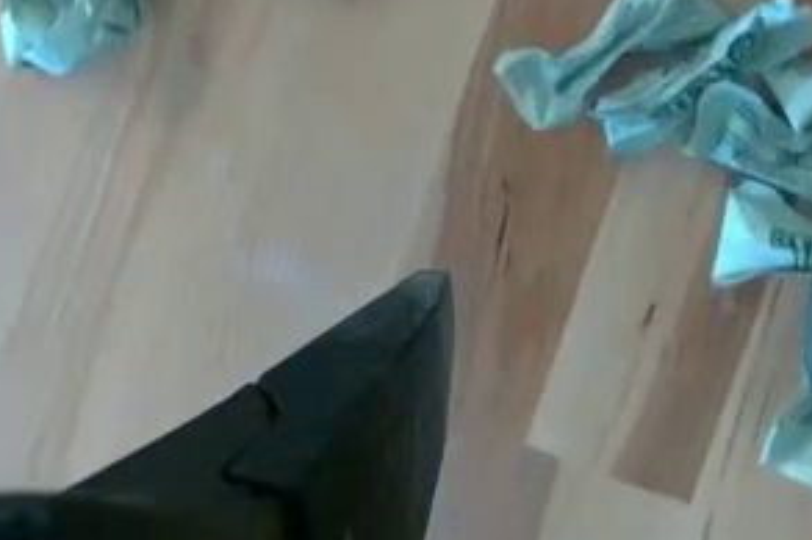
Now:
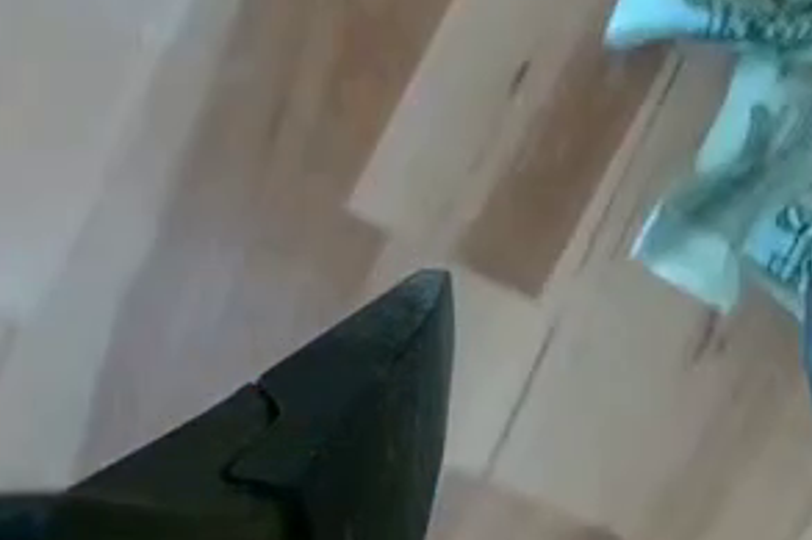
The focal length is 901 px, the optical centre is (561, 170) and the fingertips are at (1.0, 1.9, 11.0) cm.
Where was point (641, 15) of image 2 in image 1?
[738, 257]
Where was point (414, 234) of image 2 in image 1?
[581, 458]
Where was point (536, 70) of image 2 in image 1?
[660, 312]
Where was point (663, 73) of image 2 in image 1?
[765, 300]
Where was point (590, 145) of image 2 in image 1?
[714, 369]
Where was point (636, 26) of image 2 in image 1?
[736, 267]
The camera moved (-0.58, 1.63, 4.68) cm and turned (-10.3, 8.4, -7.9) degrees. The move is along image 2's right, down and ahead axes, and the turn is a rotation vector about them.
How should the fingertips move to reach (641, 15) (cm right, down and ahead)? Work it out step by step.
Match in image 1: (738, 257)
Lens distortion: small
With the camera's turn undone = (738, 257) rotated by (10.3, -8.4, 7.9) degrees = (601, 109)
Shift in y = 109 − 15 = 94 px
Pixels from centre = 109 − 170 = -61 px
Depth = (focal length × move down − pixels from centre × move ahead) ÷ shift = (901 × 1.63 − (-61) × 4.68) ÷ 94 = (1468.63 − (-285.48)) ÷ 94 = 1754.11 ÷ 94 = 18.7 cm
Right of the camera = (x − centre x) × depth ÷ focal length = (641 − 561) × 18.7 ÷ 901 = 1.7 cm
Down from the camera = (y − centre y) × depth ÷ focal length = (15 − 170) × 18.7 ÷ 901 = -3.2 cm
From the fingertips = (right, down, depth) − fingertips = (1.7, -3.2, 18.7) − (1.0, 1.9, 11.0) = (0.7, -5.1, 7.7) cm
Between the fingers? no
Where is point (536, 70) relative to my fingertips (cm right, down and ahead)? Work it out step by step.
Match in image 1: (660, 312)
Lens distortion: small
With the camera's turn undone = (660, 312) rotated by (10.3, -8.4, 7.9) degrees = (518, 152)
Shift in y = 152 − 70 = 82 px
Pixels from centre = 152 − 170 = -18 px
Depth = (focal length × move down − pixels from centre × move ahead) ÷ shift = (901 × 1.63 − (-18) × 4.68) ÷ 82 = (1468.63 − (-84.24)) ÷ 82 = 1552.87 ÷ 82 = 18.9 cm
Right of the camera = (x − centre x) × depth ÷ focal length = (536 − 561) × 18.9 ÷ 901 = -0.5 cm
Down from the camera = (y − centre y) × depth ÷ focal length = (70 − 170) × 18.9 ÷ 901 = -2.1 cm
From the fingertips = (right, down, depth) − fingertips = (-0.5, -2.1, 18.9) − (1.0, 1.9, 11.0) = (-1.5, -4.0, 7.9) cm
Between the fingers? no
